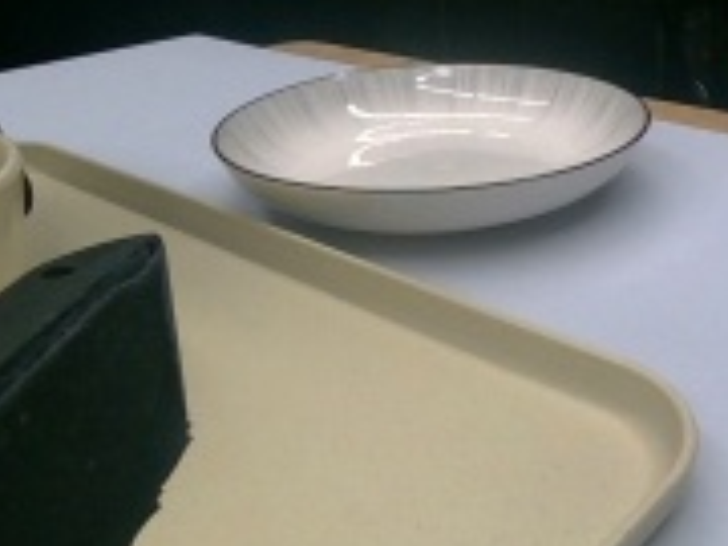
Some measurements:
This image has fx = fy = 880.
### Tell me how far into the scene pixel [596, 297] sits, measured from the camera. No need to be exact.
280 mm.

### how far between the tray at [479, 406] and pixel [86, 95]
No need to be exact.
413 mm.

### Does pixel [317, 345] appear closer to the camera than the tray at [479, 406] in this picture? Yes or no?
No.

